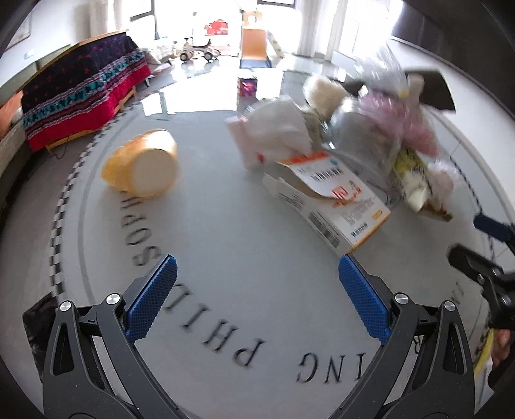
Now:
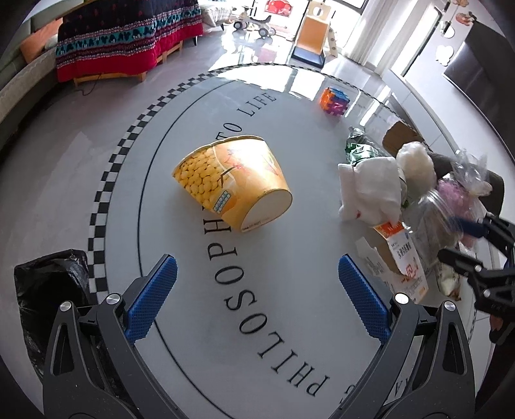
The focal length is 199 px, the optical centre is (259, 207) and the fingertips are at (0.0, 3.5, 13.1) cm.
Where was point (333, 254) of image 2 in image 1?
[240, 200]
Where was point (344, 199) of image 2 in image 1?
[240, 148]
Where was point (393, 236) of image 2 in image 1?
[307, 163]
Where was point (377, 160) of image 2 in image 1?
[269, 104]
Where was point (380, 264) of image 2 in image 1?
[296, 195]
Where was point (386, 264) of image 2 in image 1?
[303, 193]
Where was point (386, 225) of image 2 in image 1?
[298, 157]
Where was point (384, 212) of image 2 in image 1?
[289, 145]
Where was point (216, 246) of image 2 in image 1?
[129, 217]
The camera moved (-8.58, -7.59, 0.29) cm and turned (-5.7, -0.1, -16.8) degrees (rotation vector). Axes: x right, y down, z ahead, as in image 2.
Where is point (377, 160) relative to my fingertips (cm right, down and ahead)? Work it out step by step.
In image 1: (269, 104)
Lens distortion: too large to triangulate
Depth ≈ 18.8 cm
Right of the camera ≈ 13.1 cm
Down from the camera ≈ -5.1 cm
From the fingertips = (right, down, depth) − fingertips = (13.1, -5.1, 18.8) − (0.0, 3.5, 13.1) = (13.1, -8.6, 5.7) cm
Between the fingers? no
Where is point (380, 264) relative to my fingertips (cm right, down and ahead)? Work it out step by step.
In image 1: (296, 195)
Lens distortion: too large to triangulate
Depth ≈ 17.3 cm
Right of the camera ≈ 12.6 cm
Down from the camera ≈ 6.0 cm
From the fingertips = (right, down, depth) − fingertips = (12.6, 6.0, 17.3) − (0.0, 3.5, 13.1) = (12.6, 2.5, 4.2) cm
Between the fingers? no
